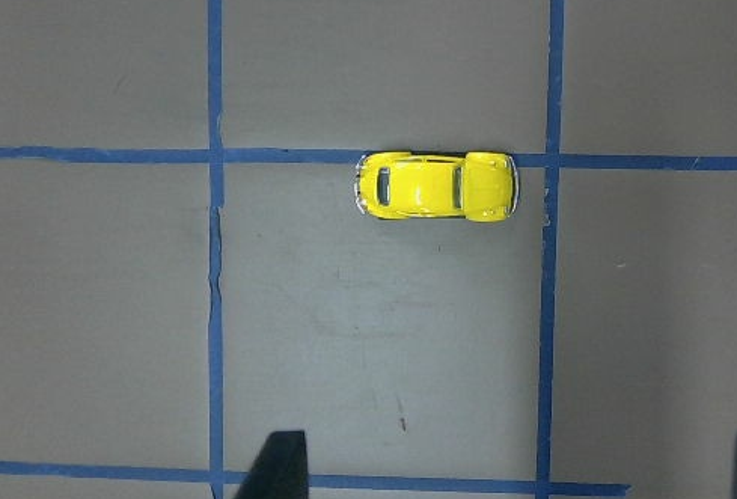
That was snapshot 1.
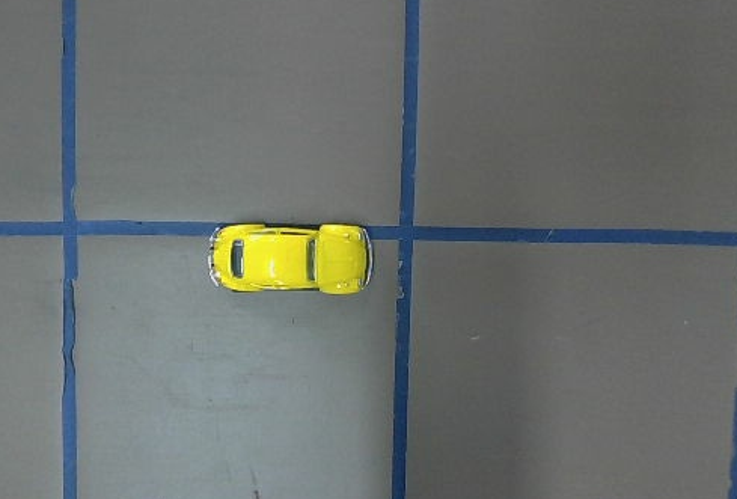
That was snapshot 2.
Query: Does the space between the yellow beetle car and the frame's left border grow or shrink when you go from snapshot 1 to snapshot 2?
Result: Shrink
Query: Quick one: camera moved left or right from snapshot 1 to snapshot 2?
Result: Right
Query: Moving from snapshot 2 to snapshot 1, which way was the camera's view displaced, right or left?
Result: Left
